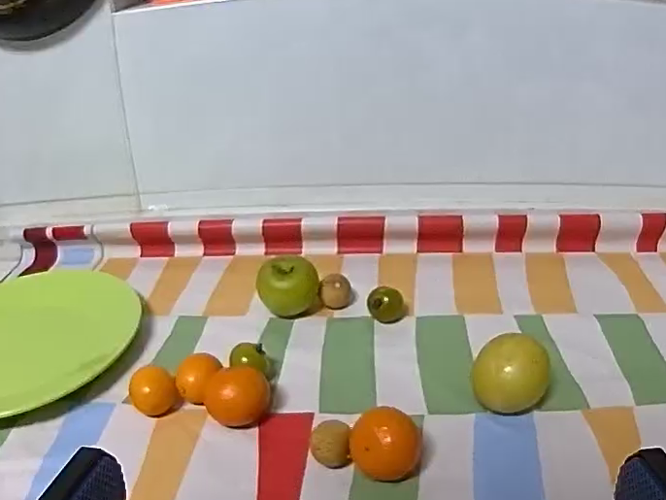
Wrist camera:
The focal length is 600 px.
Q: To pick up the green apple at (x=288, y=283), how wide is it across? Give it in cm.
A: About 4.9 centimetres
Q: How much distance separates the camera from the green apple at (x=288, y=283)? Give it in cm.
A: About 45.5 centimetres
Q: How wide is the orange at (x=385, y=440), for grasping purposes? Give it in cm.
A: About 3.8 centimetres
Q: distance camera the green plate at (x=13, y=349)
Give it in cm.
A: About 43.1 centimetres
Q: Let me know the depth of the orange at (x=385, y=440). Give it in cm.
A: About 31.0 centimetres
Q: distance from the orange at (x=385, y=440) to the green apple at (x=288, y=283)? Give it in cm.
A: About 18.1 centimetres
